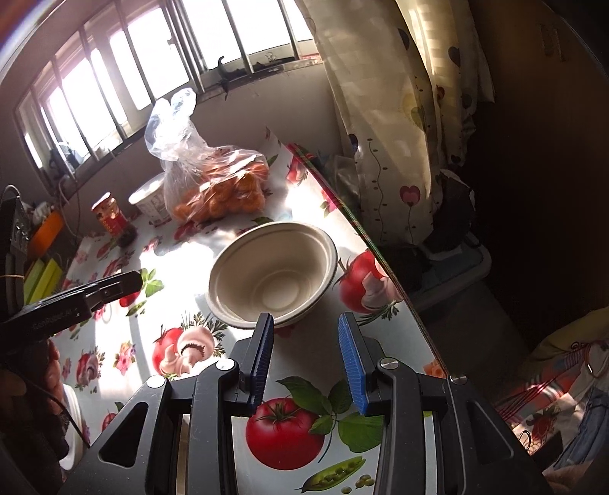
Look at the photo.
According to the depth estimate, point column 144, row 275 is 14.0 inches from the camera.
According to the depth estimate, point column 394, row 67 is 10.8 inches from the camera.
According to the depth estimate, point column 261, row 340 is 3.8 inches from the camera.
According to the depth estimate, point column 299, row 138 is 24.3 inches from the camera.
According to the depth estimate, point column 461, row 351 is 24.7 inches from the camera.
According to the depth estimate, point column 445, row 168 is 26.5 inches from the camera.
